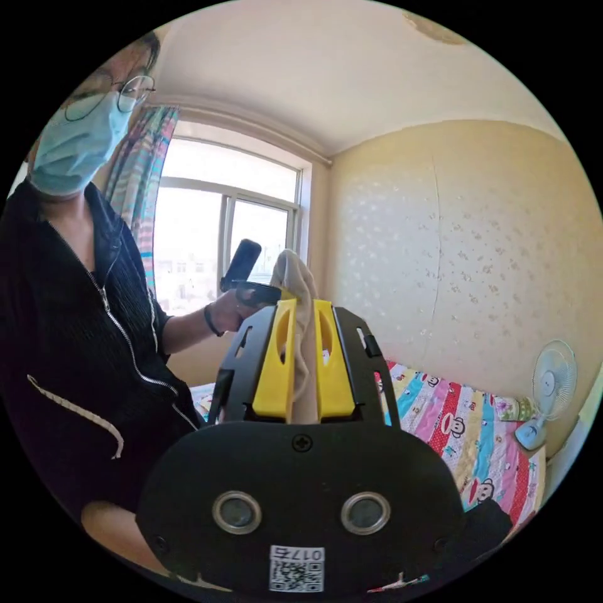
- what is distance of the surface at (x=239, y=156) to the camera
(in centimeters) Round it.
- Roughly 131 centimeters from the viewpoint.
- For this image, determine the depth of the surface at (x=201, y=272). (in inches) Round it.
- About 52 inches from the camera.
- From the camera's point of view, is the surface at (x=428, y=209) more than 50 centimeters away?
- yep
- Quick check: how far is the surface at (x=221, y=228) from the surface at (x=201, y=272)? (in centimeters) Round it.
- I'd say 42 centimeters.
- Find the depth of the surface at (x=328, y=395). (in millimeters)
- About 64 millimeters.
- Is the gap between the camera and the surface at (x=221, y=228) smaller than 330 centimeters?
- yep
